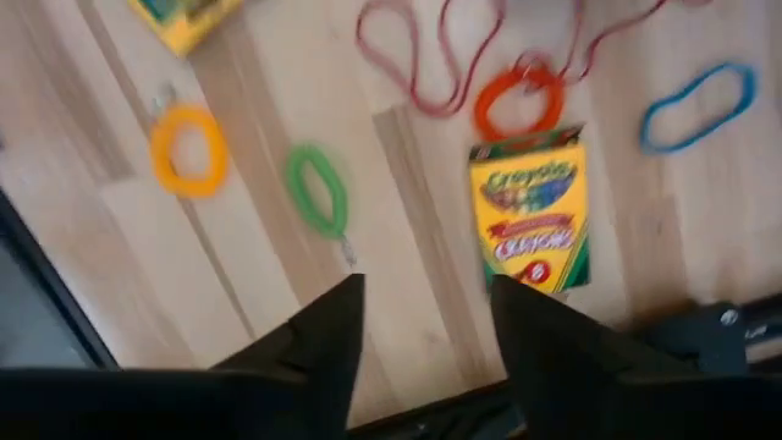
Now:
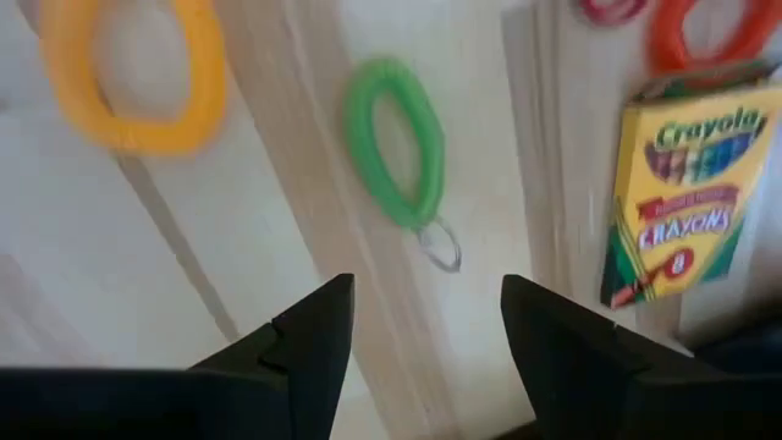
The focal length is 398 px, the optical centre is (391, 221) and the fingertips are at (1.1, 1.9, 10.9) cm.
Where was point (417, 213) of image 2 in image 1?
[332, 230]
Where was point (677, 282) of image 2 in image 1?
[541, 286]
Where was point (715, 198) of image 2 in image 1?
[551, 223]
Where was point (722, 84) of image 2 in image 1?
[533, 147]
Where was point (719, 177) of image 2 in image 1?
[549, 209]
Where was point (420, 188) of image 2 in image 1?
[334, 215]
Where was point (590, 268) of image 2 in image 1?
[471, 271]
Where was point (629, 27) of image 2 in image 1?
[459, 116]
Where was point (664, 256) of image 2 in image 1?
[521, 265]
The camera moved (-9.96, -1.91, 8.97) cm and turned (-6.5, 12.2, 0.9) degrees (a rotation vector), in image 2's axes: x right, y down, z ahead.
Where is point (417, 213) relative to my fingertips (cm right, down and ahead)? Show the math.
In image 1: (332, 230)
Lens distortion: small
Corrected for the turn = (332, 230) rotated by (6.5, -12.2, -0.9) degrees = (240, 185)
Disparity in x = 240 - 417 = -177 px
Pixels from centre = 240 - 391 = -151 px
Depth = (focal length · move right - pixels from centre · move ahead) / disparity = (398 · (-9.96) - (-151) · 8.97) / (-177) = (-3964.08 - (-1354.47)) / (-177) = -2609.61 / (-177) = 14.7 cm
Right of the camera = (x - centre x) · depth / focal length = (417 - 391) · 14.7 / 398 = 1.0 cm
Down from the camera = (y - centre y) · depth / focal length = (213 - 221) · 14.7 / 398 = -0.3 cm
From the fingertips = (right, down, depth) - fingertips = (1.0, -0.3, 14.7) - (1.1, 1.9, 10.9) = (-0.1, -2.2, 3.8) cm
Between the fingers? no
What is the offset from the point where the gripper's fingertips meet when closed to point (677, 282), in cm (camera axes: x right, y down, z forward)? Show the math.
In image 1: (541, 286)
Lens distortion: small
Corrected for the turn = (541, 286) rotated by (6.5, -12.2, -0.9) degrees = (450, 236)
Disparity in x = 450 - 677 = -227 px
Pixels from centre = 450 - 391 = 59 px
Depth = (focal length · move right - pixels from centre · move ahead) / disparity = (398 · (-9.96) - 59 · 8.97) / (-227) = (-3964.08 - 529.23) / (-227) = -4493.31 / (-227) = 19.8 cm
Right of the camera ≈ 14.4 cm
Down from the camera ≈ 3.1 cm
From the fingertips = (right, down, depth) - fingertips = (14.4, 3.1, 19.8) - (1.1, 1.9, 10.9) = (13.3, 1.2, 8.9) cm
Between the fingers? no
